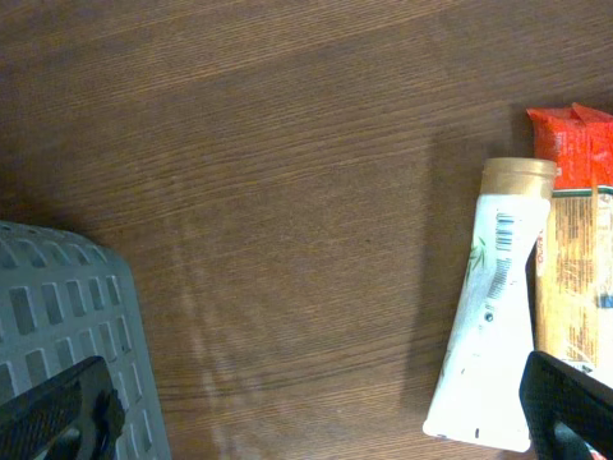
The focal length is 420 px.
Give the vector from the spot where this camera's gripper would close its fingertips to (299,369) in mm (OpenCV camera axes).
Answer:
(-8, 83, 252)

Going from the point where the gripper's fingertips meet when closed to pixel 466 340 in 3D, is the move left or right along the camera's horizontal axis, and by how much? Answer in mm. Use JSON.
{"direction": "right", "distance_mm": 115}

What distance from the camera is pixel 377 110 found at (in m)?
0.339

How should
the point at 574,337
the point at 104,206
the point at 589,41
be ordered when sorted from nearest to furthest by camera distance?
the point at 574,337 → the point at 589,41 → the point at 104,206

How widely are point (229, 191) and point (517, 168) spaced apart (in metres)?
0.225

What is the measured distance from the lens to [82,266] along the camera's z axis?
290 millimetres

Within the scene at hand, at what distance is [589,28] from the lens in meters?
0.314

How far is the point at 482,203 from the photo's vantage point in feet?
0.957

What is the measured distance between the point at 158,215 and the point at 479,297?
27.1 centimetres

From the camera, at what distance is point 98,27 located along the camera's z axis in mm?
377

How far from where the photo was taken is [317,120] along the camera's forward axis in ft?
1.136

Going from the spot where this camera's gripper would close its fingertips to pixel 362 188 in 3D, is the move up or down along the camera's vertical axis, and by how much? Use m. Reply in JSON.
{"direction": "up", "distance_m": 0.068}

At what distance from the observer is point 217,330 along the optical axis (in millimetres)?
359

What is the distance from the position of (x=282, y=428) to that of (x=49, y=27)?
41.6 centimetres

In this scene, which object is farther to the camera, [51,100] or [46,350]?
[51,100]

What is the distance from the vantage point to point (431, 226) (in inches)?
13.05

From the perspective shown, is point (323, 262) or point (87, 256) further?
point (323, 262)

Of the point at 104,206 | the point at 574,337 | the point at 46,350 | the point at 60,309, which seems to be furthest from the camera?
the point at 104,206

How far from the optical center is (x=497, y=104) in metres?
0.324

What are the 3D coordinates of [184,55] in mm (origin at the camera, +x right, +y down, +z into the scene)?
(-106, -152, 365)

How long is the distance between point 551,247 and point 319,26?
25.3cm

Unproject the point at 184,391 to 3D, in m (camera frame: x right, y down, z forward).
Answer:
(-0.106, 0.141, 0.363)

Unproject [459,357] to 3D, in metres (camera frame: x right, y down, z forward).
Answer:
(0.113, 0.094, 0.302)

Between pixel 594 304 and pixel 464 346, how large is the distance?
0.094 m

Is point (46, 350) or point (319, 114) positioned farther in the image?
point (319, 114)

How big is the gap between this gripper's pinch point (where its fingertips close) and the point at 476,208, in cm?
24.0

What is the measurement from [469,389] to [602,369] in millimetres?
90
